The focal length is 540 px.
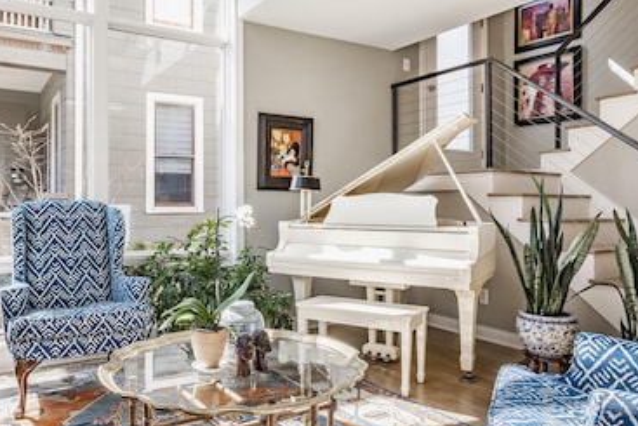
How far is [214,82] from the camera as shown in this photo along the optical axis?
182 inches

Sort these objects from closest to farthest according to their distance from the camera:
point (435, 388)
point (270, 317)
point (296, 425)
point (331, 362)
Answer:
point (331, 362) < point (296, 425) < point (435, 388) < point (270, 317)

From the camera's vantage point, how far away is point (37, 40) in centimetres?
379

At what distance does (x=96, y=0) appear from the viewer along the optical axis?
12.8 ft

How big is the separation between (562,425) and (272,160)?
139 inches

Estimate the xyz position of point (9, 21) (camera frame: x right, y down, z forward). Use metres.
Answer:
(-2.19, -1.36, 3.65)

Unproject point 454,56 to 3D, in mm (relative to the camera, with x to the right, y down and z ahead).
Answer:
(1465, -1713, 5914)

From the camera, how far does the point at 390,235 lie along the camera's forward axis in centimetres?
359

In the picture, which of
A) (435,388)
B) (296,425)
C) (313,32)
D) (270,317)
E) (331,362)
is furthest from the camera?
(313,32)

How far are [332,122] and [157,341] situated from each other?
10.5 feet

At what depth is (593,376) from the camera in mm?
1949

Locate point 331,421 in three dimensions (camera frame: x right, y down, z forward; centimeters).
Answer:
(5, 90, 235)

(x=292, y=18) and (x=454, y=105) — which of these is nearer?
(x=292, y=18)

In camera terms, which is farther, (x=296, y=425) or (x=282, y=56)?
(x=282, y=56)

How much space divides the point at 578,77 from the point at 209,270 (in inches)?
154

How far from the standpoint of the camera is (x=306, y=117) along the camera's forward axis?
4.98 m

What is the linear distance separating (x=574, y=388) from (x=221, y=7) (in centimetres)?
396

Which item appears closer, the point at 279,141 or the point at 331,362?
the point at 331,362

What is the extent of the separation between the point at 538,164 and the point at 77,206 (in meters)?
4.21

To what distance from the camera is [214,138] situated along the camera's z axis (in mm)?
4637

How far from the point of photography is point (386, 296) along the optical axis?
157 inches

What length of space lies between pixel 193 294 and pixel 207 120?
157cm

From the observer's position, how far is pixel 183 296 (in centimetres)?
388
